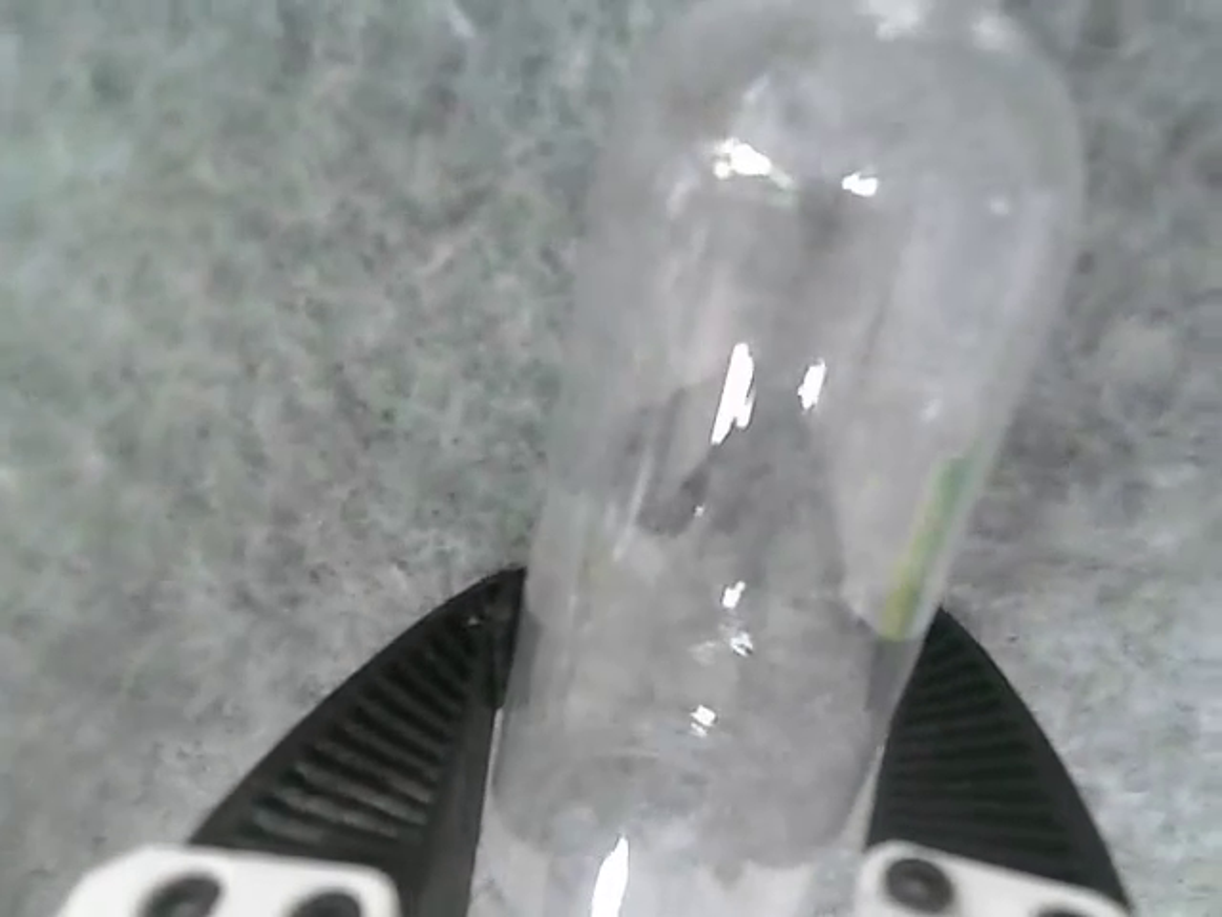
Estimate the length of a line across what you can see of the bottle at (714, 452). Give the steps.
Physical span ≈ 5.2 cm
Endpoints: (556, 425), (974, 497)
Apparent span = √((974 − 556)² + (497 − 425)²) = 424 px
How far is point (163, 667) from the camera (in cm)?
12.4
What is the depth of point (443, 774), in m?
0.092
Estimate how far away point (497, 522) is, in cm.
11.4
